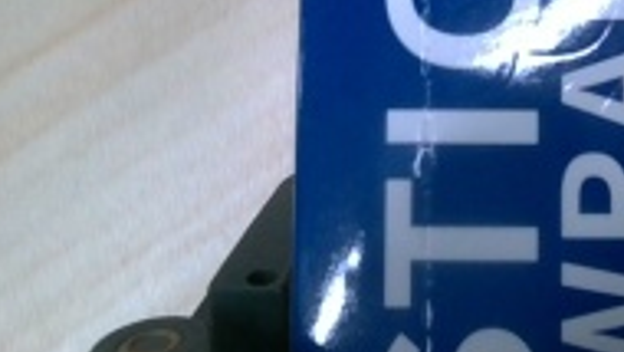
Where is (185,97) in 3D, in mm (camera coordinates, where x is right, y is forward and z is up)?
(-19, 118, 12)

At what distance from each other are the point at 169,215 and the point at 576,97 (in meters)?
0.073

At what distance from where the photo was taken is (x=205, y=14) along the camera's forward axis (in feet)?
0.389

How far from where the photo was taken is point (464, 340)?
6.5cm

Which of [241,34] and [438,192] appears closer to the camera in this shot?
[438,192]

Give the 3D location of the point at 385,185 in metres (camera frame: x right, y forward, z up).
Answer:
(0.007, 0.067, -0.001)

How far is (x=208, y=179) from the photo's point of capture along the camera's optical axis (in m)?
0.117

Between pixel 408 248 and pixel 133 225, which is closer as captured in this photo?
pixel 408 248

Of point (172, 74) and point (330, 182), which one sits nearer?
point (330, 182)

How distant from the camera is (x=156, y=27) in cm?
11.9

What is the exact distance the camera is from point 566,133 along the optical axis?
0.205ft

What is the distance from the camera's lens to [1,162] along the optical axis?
0.121 metres

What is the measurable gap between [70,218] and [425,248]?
7.1 cm

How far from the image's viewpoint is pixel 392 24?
0.219 ft

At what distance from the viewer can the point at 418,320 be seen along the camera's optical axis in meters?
0.066

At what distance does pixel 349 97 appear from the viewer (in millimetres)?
68

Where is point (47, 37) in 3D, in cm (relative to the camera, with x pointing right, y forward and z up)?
(-4.0, 12.1, 2.2)

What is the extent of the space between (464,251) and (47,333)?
0.078 meters

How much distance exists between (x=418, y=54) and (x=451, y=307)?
2.4cm

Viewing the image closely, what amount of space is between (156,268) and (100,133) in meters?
0.023
